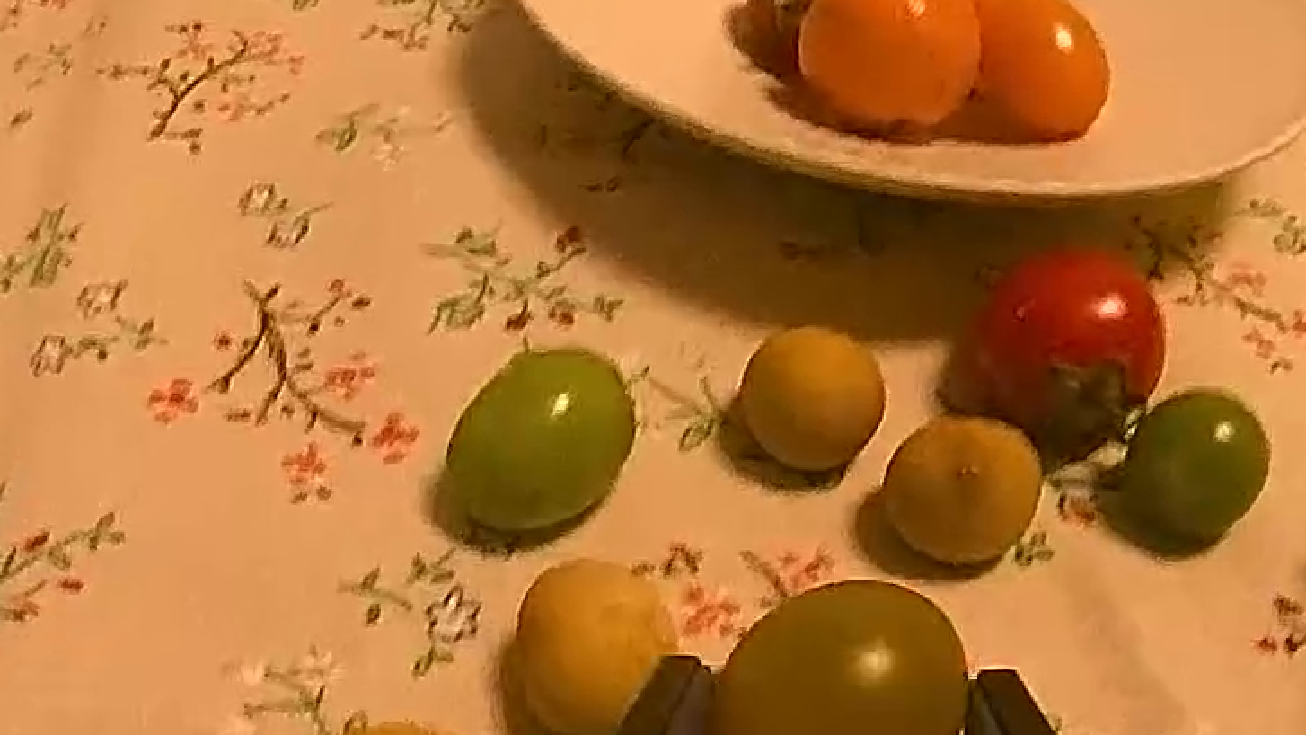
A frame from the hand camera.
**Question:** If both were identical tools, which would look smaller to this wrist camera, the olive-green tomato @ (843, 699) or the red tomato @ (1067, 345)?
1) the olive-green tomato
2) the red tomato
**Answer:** 2

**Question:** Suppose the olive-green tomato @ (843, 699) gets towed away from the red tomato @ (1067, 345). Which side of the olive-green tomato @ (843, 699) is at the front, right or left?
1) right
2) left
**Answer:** 2

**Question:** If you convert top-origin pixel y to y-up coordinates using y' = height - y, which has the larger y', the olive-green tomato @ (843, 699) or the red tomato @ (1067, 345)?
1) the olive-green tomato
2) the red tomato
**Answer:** 2

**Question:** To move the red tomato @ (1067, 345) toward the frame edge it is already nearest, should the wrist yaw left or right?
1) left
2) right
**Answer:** 1

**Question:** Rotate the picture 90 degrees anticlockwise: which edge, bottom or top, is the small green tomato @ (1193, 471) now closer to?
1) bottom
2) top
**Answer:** 2

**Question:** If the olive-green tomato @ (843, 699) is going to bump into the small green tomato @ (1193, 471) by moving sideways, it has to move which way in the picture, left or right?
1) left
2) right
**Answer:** 2

